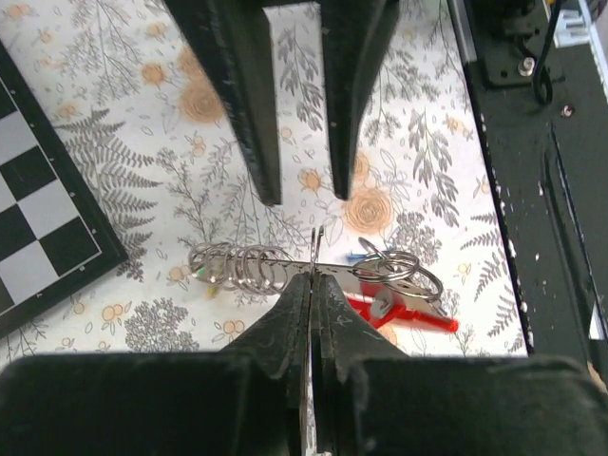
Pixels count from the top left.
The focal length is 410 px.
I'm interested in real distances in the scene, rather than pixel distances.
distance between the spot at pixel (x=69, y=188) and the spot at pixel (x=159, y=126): 8.8 centimetres
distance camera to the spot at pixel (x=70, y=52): 37.9 centimetres
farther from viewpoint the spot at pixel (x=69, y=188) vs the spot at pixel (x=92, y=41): The spot at pixel (x=92, y=41)
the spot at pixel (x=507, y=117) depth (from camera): 35.4 centimetres
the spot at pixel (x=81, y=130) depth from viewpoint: 36.2 centimetres
